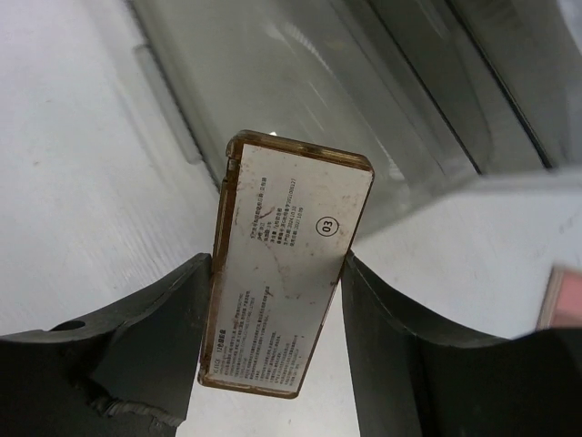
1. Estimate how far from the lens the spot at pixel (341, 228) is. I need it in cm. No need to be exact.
13
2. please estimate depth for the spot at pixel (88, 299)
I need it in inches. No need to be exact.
9
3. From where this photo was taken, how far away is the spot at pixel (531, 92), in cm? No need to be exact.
16
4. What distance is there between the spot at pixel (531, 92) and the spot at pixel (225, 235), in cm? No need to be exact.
15
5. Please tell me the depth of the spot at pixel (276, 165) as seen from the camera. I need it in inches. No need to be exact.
5
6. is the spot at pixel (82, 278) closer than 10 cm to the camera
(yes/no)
No.
